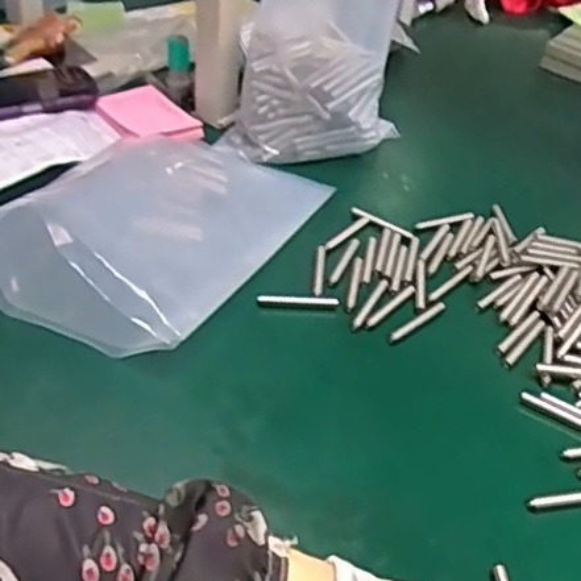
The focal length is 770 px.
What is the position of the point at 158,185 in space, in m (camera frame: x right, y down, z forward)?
(-0.110, -0.088, 0.641)

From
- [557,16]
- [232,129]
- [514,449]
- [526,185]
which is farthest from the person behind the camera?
[557,16]

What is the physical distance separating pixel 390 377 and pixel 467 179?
55.2 centimetres

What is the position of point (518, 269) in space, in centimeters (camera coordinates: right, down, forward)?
(18.6, -1.7, 62.6)

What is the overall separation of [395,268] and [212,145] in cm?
23.4

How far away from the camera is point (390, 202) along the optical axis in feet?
2.37

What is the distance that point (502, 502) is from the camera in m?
0.46

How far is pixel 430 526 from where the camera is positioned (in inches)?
17.22

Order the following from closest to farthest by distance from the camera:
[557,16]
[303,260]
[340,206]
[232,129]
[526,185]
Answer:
[303,260], [340,206], [232,129], [526,185], [557,16]

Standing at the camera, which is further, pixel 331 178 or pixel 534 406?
pixel 331 178

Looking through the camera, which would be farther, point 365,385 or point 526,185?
point 526,185

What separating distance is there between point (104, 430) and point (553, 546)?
0.938 ft

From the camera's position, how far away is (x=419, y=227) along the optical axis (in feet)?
2.20

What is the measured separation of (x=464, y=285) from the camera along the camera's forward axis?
0.61m

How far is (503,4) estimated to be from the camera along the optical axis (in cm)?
109.6

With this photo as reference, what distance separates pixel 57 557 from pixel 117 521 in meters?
0.03

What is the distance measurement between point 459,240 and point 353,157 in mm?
151

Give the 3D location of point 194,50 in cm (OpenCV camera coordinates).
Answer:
(-9.9, -24.7, 79.0)

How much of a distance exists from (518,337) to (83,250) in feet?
1.03

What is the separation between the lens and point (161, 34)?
2.687 ft

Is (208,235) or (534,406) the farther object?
(208,235)

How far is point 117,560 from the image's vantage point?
30.0 cm

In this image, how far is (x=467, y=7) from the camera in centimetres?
105.6
